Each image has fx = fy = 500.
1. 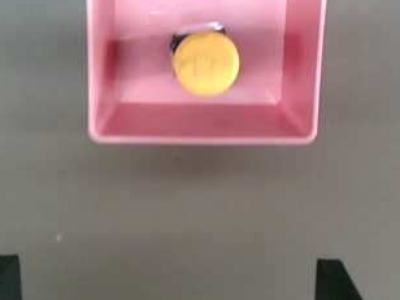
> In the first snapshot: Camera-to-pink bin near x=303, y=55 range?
Roughly 13.1 in.
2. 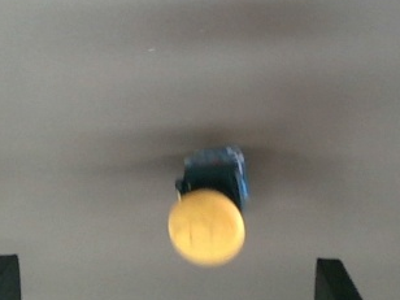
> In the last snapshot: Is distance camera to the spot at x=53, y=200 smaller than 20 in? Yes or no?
yes
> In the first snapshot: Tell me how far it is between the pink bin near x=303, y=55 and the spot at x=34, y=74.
Somewhere around 7.7 in.
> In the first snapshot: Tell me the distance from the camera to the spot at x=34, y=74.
Around 14.5 in.
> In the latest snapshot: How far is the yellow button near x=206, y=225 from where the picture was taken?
Roughly 10.3 in from the viewpoint.
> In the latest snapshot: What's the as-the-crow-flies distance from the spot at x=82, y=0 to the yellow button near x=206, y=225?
Looks like 6.2 in.
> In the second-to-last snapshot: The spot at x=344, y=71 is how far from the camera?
Roughly 15.1 in.
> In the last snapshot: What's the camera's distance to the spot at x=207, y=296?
About 14.7 in.
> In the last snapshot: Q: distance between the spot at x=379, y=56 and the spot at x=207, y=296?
About 8.1 in, straight-line.
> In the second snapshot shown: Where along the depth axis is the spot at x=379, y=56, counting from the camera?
Looks like 11.7 in.
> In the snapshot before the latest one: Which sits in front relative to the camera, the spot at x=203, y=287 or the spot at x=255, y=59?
That's the spot at x=255, y=59.
